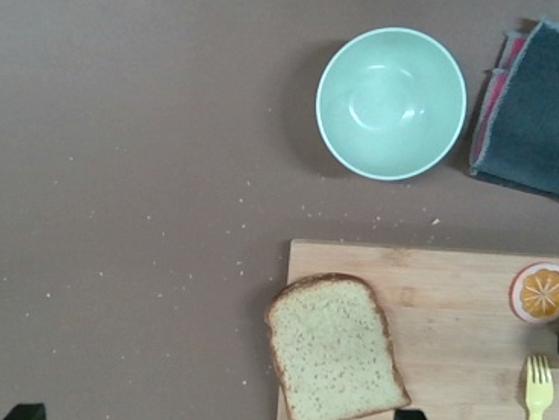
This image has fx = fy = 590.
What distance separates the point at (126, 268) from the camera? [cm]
54.5 cm

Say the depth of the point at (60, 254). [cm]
54.0 cm

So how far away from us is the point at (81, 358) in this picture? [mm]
560 mm

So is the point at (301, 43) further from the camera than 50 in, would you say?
no

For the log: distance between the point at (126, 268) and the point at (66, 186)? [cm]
9.3 cm

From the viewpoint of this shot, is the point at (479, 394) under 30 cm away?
no

